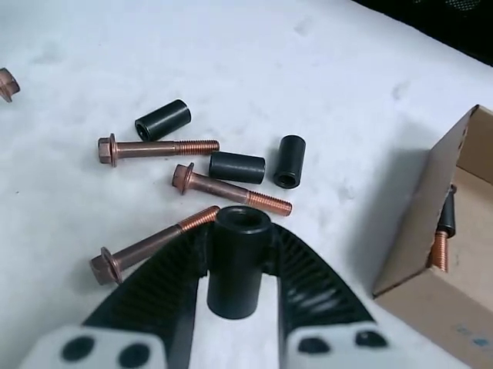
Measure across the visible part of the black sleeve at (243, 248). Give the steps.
True span ≈ 4.3 cm
Edge pixels: (235, 319), (249, 207)
Span in pixels = √((249 - 235)² + (319 - 207)²) = 113 px
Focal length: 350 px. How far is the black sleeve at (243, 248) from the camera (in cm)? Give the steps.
Distance = focal length × true span / span in pixels = 350 × 4.3 / 113 = 13.3 cm
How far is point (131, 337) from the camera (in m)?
0.078
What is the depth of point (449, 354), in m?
0.187
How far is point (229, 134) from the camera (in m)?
0.244
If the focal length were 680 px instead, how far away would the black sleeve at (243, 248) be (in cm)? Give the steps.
Distance = focal length × true span / span in pixels = 680 × 4.3 / 113 = 25.9 cm
